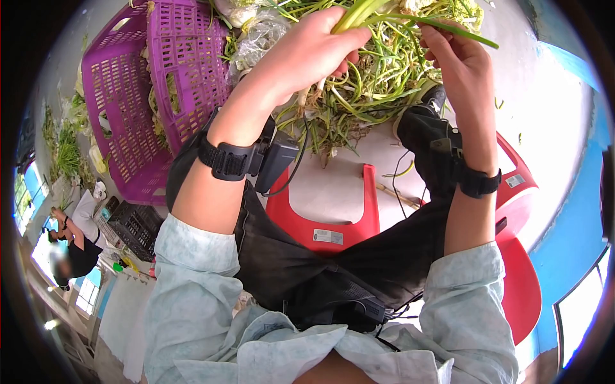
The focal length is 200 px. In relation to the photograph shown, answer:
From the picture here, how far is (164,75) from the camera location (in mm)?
269

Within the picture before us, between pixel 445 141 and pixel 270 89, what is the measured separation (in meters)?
0.214

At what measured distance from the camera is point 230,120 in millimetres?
146

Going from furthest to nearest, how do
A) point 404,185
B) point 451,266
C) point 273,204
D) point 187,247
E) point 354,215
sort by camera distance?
point 354,215
point 404,185
point 273,204
point 451,266
point 187,247

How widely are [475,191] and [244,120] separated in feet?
0.845

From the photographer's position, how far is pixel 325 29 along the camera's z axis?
0.440 ft

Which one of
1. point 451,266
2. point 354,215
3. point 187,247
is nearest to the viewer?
point 187,247

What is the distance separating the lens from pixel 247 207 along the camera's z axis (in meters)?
0.311

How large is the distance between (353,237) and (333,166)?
0.401 m

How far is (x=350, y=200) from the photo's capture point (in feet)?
3.094

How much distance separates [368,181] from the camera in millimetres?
728

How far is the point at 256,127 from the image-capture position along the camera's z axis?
0.168 metres

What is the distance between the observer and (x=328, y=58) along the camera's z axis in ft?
0.456

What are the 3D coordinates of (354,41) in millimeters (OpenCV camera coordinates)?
(38, -149, 145)

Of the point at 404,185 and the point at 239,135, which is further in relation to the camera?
the point at 404,185

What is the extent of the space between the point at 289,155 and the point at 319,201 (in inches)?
29.87

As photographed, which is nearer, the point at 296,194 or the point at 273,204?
the point at 273,204

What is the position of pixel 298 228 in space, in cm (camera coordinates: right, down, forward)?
(-4.1, 8.2, 49.0)

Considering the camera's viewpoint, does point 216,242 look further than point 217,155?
Yes

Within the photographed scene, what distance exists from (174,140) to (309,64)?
0.387 metres

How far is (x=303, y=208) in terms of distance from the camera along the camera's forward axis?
98.1cm

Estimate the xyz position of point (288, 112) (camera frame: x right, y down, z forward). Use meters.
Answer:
(-0.100, -0.313, 0.688)

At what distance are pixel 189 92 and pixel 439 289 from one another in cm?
69.2
